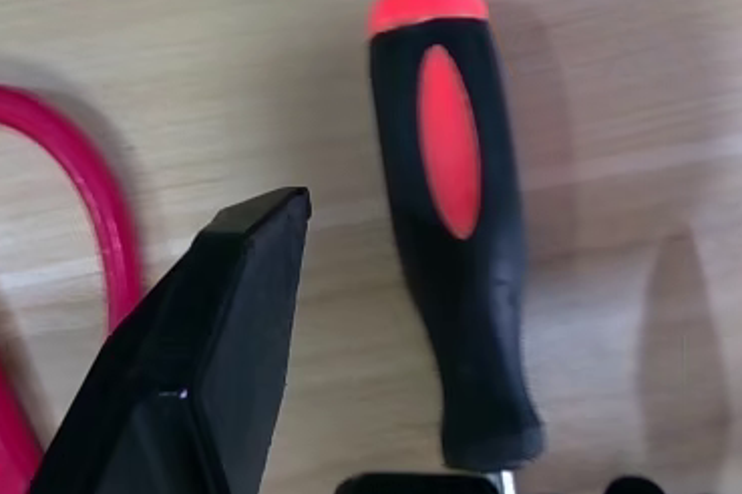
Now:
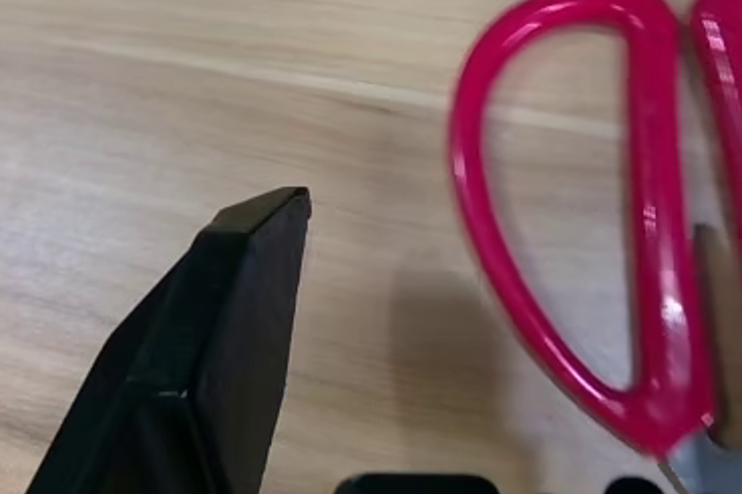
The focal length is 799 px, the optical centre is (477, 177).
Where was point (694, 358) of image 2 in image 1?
out of view
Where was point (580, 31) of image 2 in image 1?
out of view
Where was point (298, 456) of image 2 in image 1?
out of view
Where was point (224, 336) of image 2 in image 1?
on the gripper
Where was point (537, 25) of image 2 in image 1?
out of view
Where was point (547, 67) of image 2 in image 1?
out of view
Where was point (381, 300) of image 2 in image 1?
out of view
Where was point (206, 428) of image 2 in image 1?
on the gripper
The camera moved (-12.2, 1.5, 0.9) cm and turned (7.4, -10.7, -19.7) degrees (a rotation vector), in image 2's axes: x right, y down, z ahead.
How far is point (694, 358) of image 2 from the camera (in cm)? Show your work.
Match in image 1: out of view, so can't triangulate
Depth ≈ 13.4 cm
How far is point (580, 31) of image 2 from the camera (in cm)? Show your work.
Match in image 1: out of view, so can't triangulate
Depth ≈ 15.5 cm
